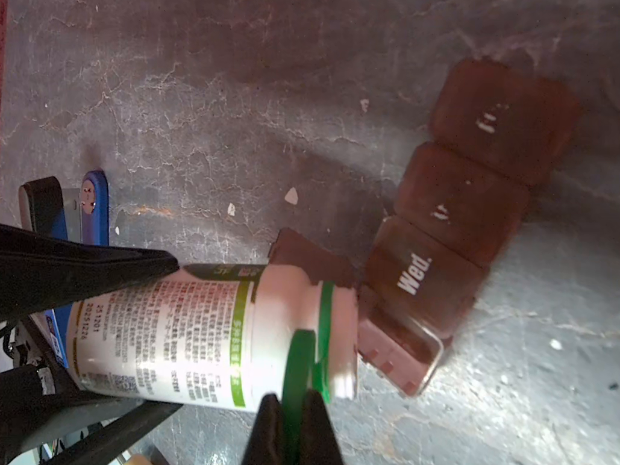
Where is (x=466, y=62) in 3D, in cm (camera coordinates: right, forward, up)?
(5.2, 13.6, 5.4)

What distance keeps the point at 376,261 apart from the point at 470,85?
2.69 inches

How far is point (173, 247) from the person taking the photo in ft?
0.932

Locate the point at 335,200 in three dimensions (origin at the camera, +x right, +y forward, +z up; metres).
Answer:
(0.012, 0.198, 0.015)

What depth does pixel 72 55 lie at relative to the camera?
0.360 m

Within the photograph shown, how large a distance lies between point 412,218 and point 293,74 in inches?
4.00

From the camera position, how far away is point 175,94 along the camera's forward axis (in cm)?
26.9

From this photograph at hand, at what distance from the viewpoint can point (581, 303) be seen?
0.473ft

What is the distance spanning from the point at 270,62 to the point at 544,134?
14.2 centimetres

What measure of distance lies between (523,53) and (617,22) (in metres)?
0.026

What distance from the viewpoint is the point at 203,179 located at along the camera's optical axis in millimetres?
257

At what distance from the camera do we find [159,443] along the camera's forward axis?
1.028ft

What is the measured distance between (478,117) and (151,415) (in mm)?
151

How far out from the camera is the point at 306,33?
19.8cm

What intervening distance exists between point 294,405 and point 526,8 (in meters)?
0.144

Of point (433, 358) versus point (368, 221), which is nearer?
point (433, 358)

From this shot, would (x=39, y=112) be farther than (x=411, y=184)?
Yes

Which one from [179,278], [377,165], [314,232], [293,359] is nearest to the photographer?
[293,359]

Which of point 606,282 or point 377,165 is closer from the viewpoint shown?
point 606,282

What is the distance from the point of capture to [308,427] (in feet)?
0.280

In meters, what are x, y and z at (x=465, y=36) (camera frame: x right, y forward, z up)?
(0.060, 0.155, 0.071)

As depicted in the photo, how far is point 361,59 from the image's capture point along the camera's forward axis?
182 millimetres

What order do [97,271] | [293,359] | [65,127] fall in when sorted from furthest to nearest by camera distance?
[65,127]
[97,271]
[293,359]
